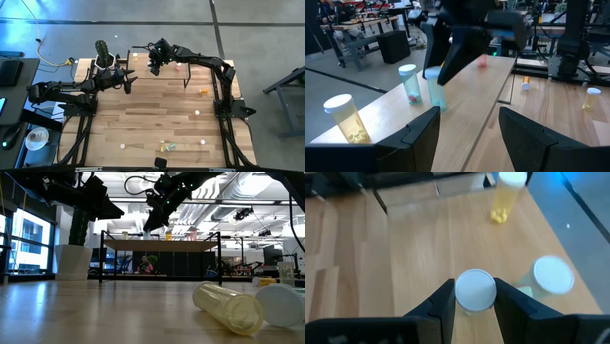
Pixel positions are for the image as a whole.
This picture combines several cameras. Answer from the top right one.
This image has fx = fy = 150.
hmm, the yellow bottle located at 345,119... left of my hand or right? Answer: left
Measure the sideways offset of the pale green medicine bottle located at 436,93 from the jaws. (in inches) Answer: left 1.7 inches
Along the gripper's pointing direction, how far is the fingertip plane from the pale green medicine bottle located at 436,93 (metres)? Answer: 0.114 metres
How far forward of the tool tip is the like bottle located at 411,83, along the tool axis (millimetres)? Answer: 135 millimetres
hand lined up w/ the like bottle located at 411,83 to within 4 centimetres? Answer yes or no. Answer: no
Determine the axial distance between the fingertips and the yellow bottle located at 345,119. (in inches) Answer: 2.0 inches
